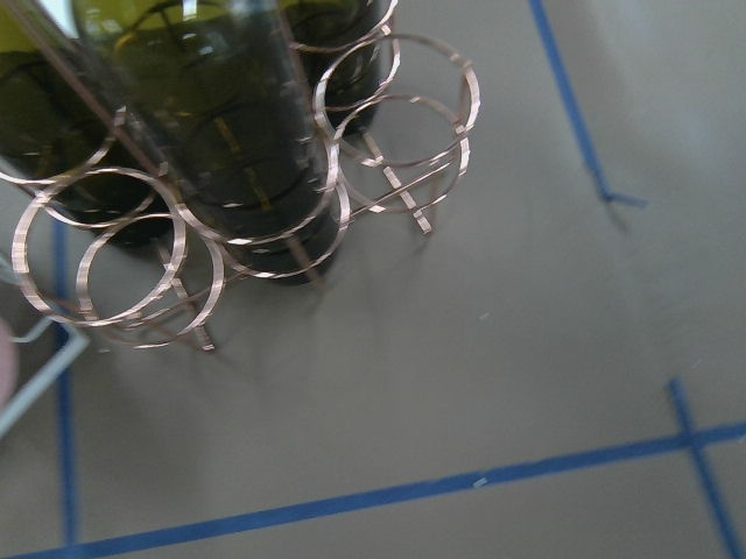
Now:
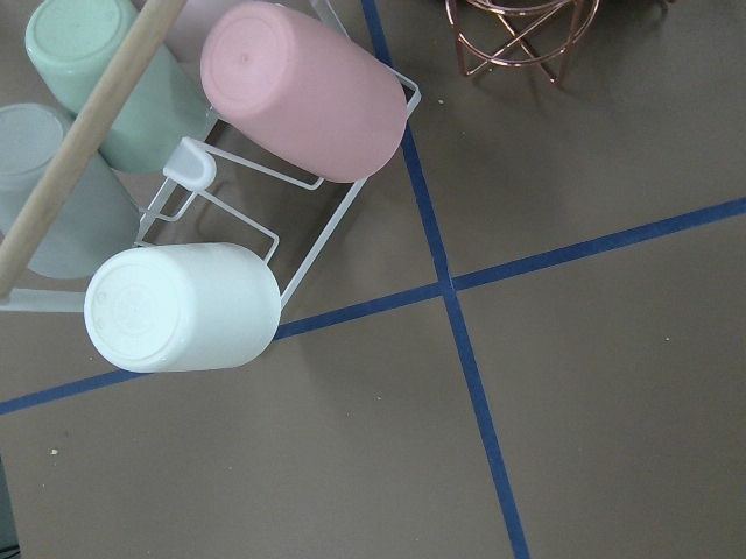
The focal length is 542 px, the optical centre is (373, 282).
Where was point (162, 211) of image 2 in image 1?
out of view
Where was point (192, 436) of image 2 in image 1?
out of view
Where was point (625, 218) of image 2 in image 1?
[257, 498]
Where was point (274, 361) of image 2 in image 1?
out of view
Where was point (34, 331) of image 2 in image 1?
out of view
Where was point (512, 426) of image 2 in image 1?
out of view
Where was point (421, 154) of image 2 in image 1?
[75, 401]
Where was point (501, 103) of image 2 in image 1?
[162, 360]
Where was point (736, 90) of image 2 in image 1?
[372, 380]
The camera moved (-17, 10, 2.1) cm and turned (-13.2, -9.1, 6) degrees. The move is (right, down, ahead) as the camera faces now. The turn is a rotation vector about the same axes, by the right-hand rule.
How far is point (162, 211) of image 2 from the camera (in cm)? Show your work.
Match in image 1: out of view, so can't triangulate
Depth by eye ~ 42.7 cm
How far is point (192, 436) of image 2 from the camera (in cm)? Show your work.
Match in image 1: out of view, so can't triangulate
Depth by eye ~ 41.6 cm
